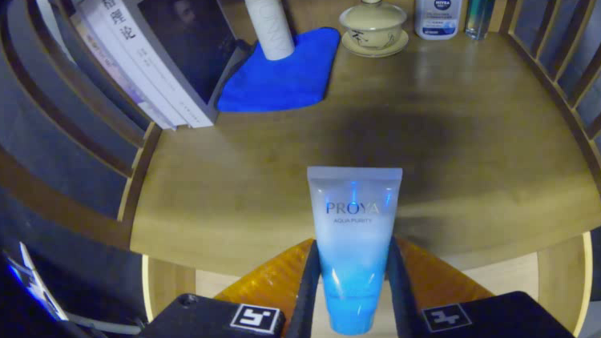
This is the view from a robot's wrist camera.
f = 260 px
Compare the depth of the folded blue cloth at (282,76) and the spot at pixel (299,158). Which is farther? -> The folded blue cloth at (282,76).
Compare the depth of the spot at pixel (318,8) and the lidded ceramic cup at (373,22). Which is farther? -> The spot at pixel (318,8).
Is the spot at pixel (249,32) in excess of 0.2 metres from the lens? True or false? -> True.
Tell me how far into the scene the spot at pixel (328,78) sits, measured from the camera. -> ~29.4 centimetres.
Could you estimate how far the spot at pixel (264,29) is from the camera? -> ~28.4 centimetres.
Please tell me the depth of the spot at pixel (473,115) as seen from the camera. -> ~21.5 centimetres.
